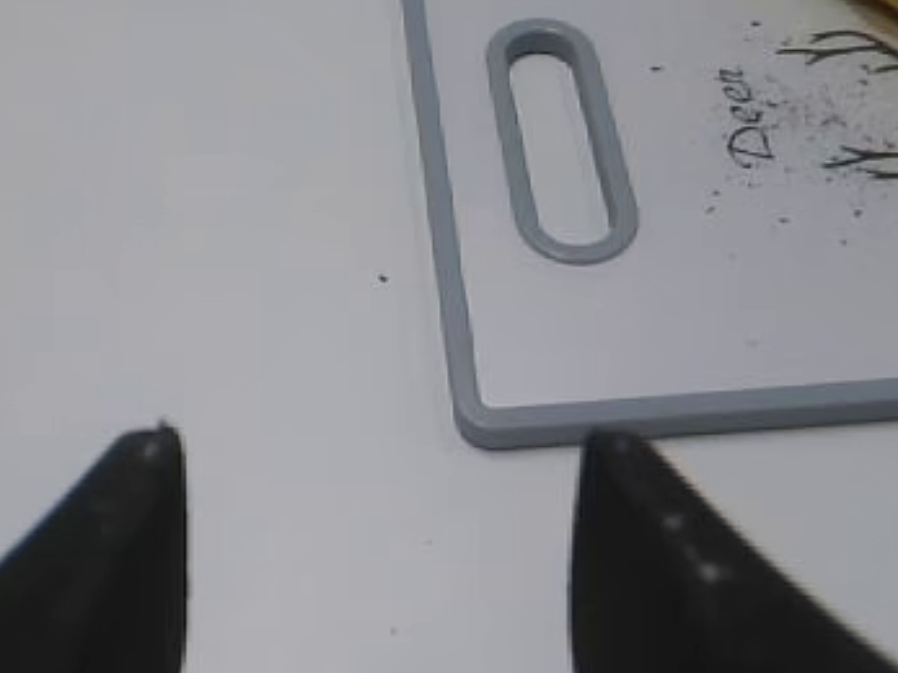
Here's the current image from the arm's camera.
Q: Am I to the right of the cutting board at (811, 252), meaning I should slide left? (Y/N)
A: N
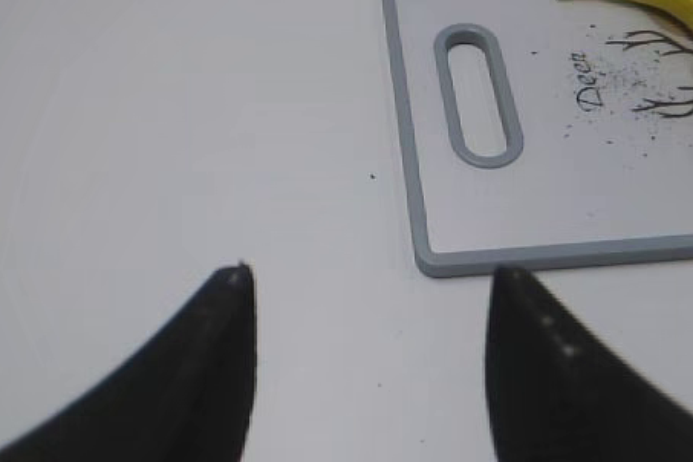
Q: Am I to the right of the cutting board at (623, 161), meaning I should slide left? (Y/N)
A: N
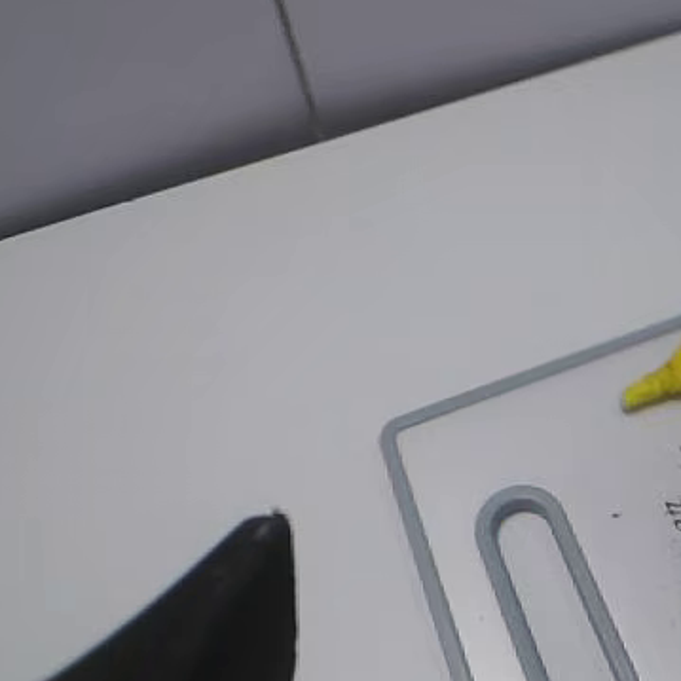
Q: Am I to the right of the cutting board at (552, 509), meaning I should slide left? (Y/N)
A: N
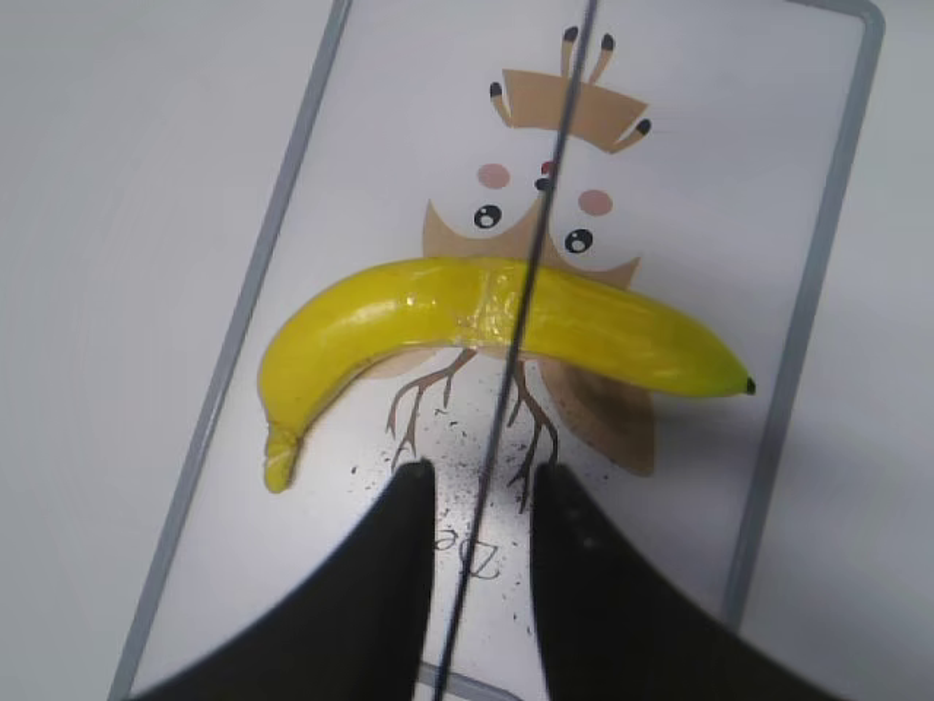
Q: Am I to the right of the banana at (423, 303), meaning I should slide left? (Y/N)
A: Y
